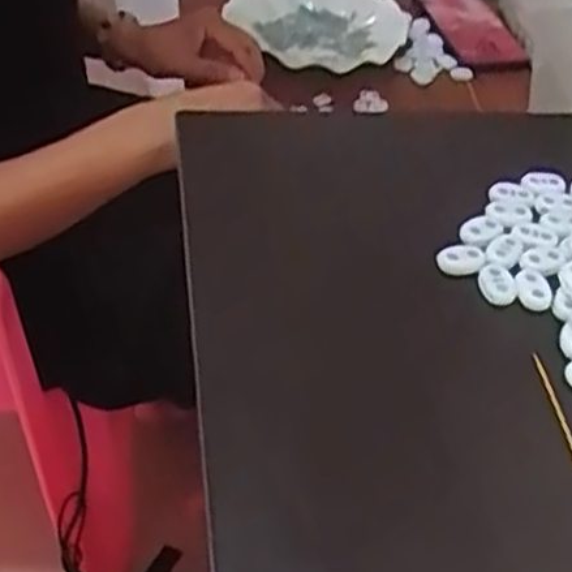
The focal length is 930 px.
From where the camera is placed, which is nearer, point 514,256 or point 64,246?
point 514,256

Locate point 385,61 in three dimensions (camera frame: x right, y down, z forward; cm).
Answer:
(10.2, -23.0, 97.0)

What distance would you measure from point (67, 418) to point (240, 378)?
58.4cm

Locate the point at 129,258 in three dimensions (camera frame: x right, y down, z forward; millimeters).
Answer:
(-130, -22, 785)

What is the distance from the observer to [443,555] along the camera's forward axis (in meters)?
0.321

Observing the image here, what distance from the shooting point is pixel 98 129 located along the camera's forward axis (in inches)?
28.62

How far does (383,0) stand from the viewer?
105.5 cm

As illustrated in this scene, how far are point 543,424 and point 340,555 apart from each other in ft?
0.343

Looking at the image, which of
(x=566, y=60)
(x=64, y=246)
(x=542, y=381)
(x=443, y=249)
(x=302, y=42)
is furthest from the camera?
(x=302, y=42)

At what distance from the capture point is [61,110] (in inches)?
41.82

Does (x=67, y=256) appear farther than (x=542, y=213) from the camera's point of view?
Yes

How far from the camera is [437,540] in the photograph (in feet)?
1.069

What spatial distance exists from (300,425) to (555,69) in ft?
1.990

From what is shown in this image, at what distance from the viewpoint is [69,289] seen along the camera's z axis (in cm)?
78.3

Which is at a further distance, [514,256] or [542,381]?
[514,256]

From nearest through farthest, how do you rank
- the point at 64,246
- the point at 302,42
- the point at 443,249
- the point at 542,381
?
the point at 542,381 → the point at 443,249 → the point at 64,246 → the point at 302,42

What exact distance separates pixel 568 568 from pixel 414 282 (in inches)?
5.70

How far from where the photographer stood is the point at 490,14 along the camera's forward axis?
1091 millimetres

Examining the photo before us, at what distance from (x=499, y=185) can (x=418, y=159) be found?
0.043 metres

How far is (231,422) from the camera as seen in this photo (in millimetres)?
361

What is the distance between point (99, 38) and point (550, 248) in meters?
0.652

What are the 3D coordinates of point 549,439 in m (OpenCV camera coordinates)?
(0.104, 0.061, 0.359)

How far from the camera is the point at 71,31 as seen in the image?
894 mm
